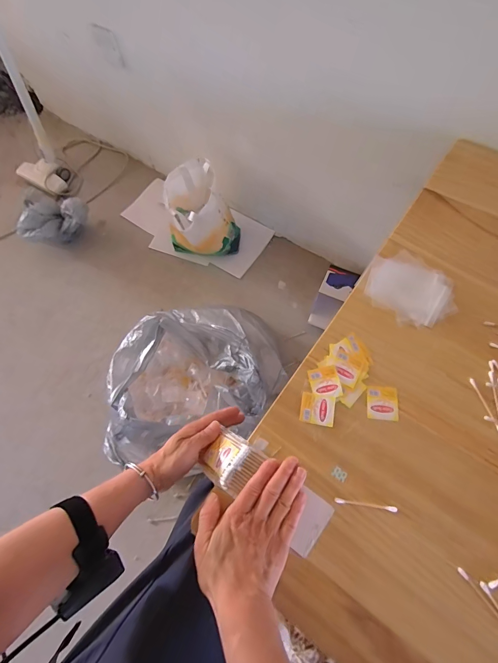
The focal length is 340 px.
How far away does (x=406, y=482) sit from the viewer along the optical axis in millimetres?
413

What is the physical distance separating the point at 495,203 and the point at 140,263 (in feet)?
4.279

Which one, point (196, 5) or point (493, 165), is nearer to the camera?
point (493, 165)

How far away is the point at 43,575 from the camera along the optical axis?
31.2 cm

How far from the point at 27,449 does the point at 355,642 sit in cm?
123.6

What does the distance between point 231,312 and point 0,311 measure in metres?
1.256

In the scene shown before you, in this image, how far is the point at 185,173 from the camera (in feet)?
3.846

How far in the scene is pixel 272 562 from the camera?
0.364m

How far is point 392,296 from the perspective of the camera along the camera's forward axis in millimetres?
507

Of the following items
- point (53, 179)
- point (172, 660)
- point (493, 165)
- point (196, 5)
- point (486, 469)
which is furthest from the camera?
point (53, 179)

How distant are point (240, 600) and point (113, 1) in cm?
233.9

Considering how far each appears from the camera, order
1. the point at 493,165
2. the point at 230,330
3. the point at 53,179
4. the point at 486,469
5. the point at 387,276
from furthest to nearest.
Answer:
1. the point at 53,179
2. the point at 230,330
3. the point at 493,165
4. the point at 387,276
5. the point at 486,469

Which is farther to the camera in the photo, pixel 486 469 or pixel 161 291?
pixel 161 291

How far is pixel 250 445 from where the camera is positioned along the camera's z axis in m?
0.440

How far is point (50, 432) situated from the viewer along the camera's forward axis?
1.199 meters

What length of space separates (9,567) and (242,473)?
24.2 cm

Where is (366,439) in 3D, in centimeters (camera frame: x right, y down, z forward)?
(15.3, 14.1, 43.7)

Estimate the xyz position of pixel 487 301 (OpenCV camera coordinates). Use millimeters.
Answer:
(362, -46, 511)

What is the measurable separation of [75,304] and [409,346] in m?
1.439

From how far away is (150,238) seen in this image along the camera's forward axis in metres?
1.532

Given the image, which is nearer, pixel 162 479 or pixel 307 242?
pixel 162 479

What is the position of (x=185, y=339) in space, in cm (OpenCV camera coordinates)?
(-18.4, 2.3, 97.9)

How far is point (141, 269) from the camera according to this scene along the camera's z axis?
1492mm
